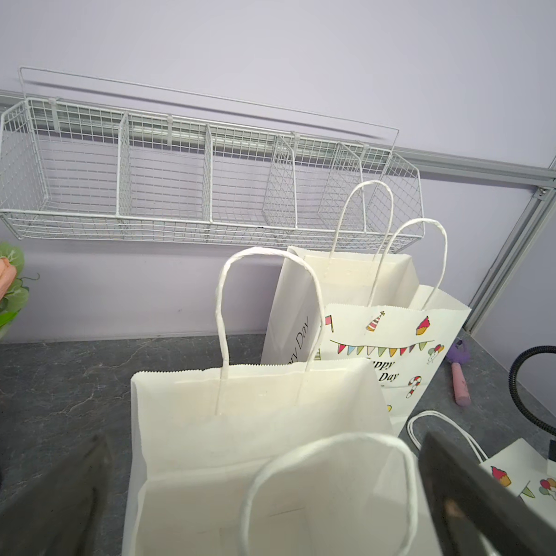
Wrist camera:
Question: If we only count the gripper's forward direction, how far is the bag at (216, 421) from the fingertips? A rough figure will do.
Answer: 0.13 m from the fingertips.

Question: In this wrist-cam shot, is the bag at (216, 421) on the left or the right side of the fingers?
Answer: From what I can see, left.

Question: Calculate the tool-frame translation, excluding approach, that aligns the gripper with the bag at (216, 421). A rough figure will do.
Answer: Move 0.04 m to the left and 0.15 m down.

